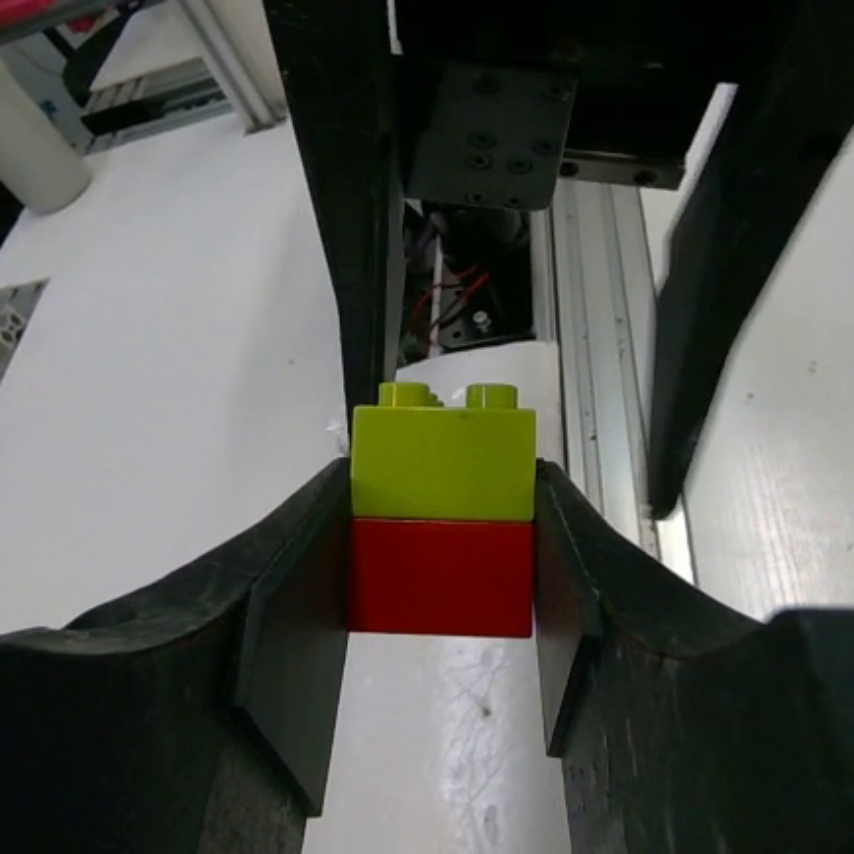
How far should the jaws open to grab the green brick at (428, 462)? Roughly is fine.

approximately 2 cm

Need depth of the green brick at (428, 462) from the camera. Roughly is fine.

approximately 13 cm

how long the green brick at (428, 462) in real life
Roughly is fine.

approximately 3 cm

